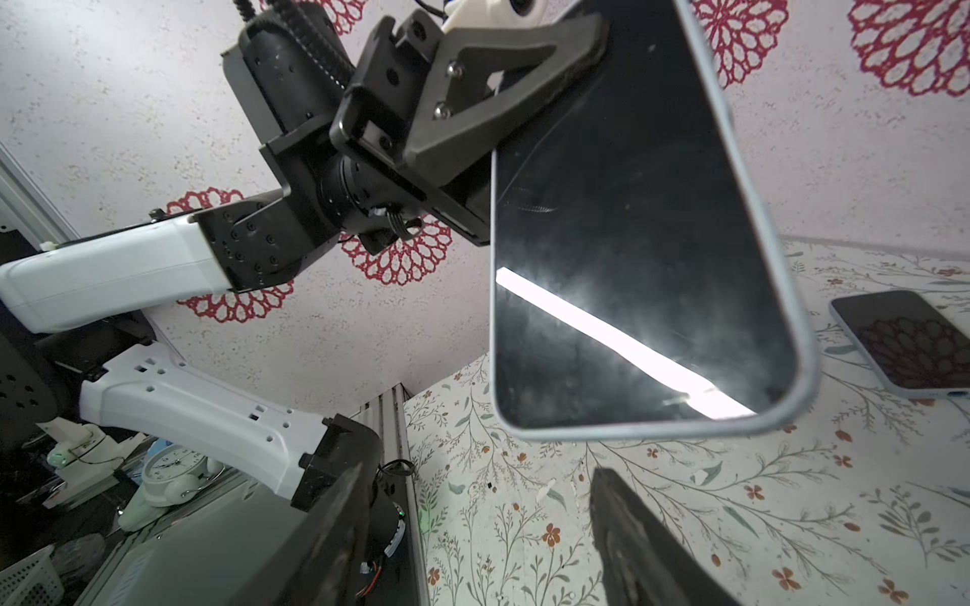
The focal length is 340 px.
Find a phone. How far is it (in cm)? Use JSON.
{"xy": [651, 335], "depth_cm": 7.3}
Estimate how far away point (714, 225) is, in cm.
7.1
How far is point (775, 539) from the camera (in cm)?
26.5
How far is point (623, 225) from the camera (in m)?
0.087
